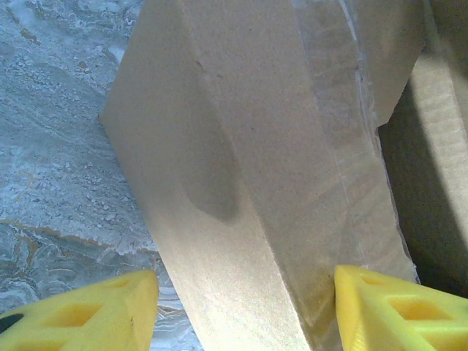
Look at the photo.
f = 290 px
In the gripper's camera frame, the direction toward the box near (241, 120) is up.
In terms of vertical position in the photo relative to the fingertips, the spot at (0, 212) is further up.
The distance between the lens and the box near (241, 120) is 0.079 meters.
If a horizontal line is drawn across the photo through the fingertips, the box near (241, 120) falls above it.
